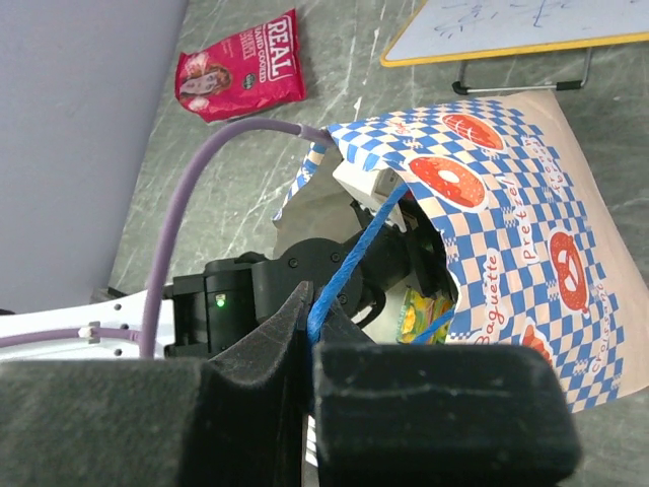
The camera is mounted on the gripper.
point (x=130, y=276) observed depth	32.2 inches
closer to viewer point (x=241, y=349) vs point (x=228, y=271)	Point (x=241, y=349)
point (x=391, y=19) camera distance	24.2 inches
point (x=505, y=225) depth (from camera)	10.0 inches
